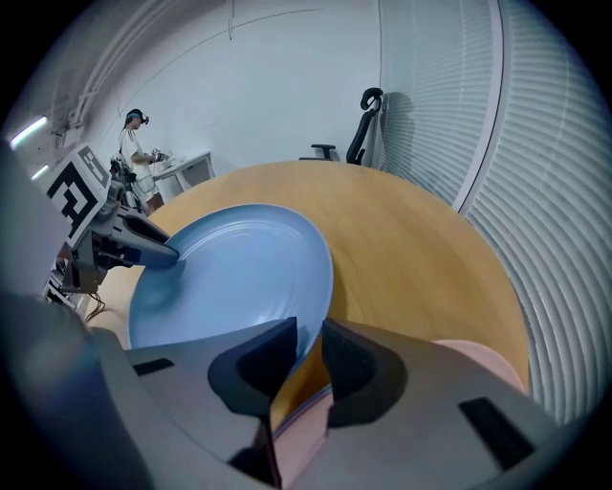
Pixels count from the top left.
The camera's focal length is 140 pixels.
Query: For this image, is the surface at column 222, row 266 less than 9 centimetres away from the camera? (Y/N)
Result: N
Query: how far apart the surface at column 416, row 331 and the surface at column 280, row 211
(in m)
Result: 0.209 metres
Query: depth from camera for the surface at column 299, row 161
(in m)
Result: 0.554 metres
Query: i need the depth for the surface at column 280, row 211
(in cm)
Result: 18.1 centimetres
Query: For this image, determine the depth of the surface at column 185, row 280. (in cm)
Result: 15.3 centimetres
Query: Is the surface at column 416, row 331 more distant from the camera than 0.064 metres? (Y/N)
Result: Y
